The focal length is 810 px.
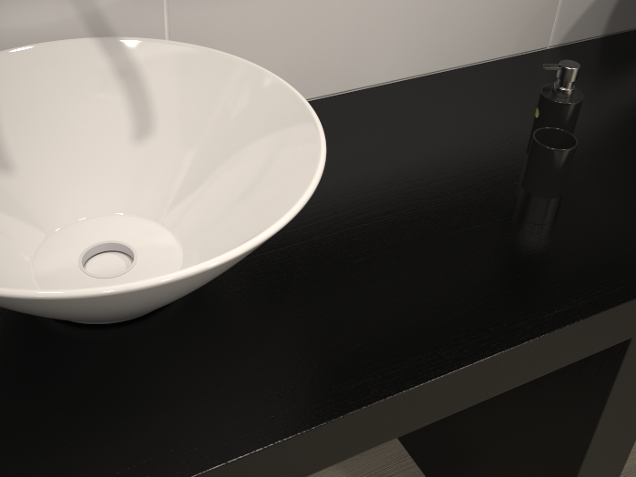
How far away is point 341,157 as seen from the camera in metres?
1.34

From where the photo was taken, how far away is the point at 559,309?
1085 millimetres

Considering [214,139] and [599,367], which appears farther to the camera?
[599,367]

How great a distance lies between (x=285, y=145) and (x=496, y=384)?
0.41 m

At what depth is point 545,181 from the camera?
1.18m

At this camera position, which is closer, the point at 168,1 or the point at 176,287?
the point at 176,287

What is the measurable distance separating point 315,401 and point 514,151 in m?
0.66

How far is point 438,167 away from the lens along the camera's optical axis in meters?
1.34

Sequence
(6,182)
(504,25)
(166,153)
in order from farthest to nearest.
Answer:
1. (504,25)
2. (166,153)
3. (6,182)

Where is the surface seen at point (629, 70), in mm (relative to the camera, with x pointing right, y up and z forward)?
(639, 346, 1663)

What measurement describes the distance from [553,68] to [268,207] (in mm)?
516

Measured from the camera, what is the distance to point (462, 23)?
157 cm

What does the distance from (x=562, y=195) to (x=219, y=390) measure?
601 millimetres

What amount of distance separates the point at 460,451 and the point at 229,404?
0.91 m

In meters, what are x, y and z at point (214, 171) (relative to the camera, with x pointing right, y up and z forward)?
(-0.14, 0.09, 1.11)

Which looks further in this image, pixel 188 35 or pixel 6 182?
pixel 188 35

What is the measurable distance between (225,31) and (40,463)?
0.76 m

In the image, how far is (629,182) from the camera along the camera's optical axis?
1.33 metres

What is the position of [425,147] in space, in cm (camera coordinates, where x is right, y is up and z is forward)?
(18, 16, 138)

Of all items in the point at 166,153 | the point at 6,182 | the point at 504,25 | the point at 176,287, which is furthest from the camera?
the point at 504,25

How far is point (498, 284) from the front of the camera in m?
1.12

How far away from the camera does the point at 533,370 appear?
1.09 meters

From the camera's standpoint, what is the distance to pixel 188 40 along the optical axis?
129 centimetres
